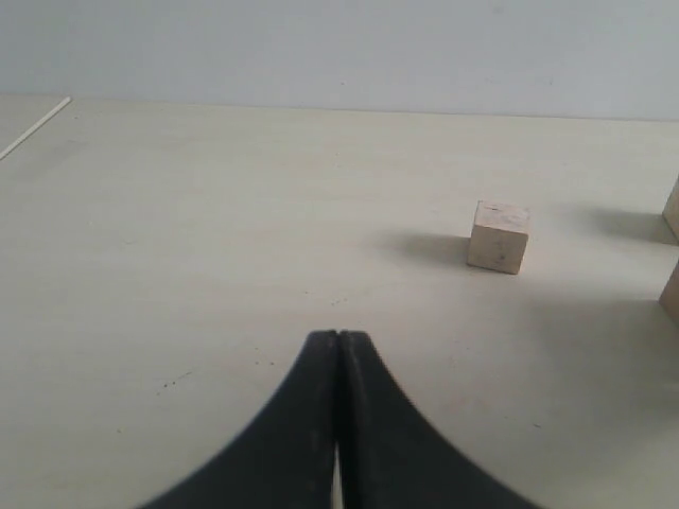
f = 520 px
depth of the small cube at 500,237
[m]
approx. 0.395 meters

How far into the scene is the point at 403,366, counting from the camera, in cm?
approx. 33.4 centimeters

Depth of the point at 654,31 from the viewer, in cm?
approx. 59.3 centimeters

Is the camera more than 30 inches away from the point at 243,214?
no

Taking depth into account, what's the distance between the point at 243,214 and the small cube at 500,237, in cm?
approx. 22.2 centimeters

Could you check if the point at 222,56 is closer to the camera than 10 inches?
no

